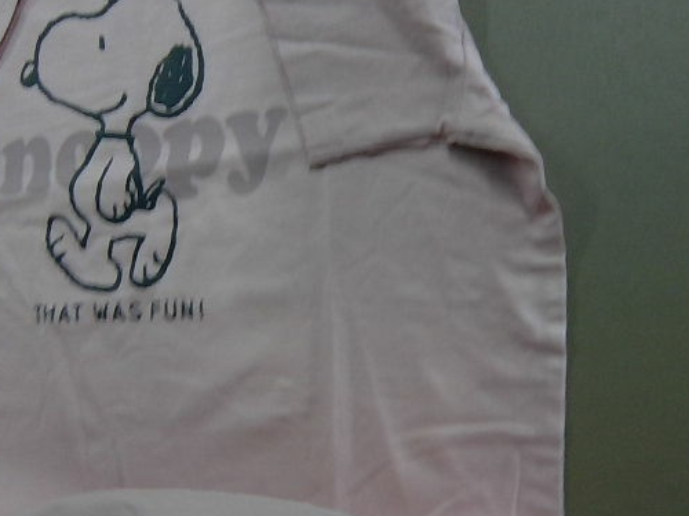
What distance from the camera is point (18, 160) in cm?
39.1

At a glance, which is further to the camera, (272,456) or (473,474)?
(272,456)

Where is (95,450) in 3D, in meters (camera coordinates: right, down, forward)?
(-0.140, 0.109, 0.364)

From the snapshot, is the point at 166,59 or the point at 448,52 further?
the point at 166,59

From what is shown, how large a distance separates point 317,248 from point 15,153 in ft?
0.649

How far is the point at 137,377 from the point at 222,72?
17.5 cm

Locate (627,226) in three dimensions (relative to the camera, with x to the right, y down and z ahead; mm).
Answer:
(131, -15, 290)

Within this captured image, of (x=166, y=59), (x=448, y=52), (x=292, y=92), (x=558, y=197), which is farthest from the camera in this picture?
(x=166, y=59)

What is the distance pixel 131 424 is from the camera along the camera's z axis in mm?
359

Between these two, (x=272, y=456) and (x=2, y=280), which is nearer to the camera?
(x=272, y=456)

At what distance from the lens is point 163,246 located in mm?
360

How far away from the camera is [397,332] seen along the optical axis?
319mm

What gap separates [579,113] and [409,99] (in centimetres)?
8.3

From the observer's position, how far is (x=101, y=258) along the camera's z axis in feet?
1.215

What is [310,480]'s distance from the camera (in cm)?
32.8

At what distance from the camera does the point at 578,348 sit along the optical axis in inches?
11.54

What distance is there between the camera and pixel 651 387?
28.2 centimetres

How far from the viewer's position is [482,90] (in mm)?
314

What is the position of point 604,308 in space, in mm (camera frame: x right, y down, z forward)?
(121, 24, 291)

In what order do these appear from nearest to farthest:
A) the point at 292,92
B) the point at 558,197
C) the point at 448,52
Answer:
the point at 558,197
the point at 448,52
the point at 292,92

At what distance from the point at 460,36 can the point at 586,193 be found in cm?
10.0

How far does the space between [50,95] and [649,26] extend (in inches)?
12.89

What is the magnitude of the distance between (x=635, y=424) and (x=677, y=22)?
0.610 ft
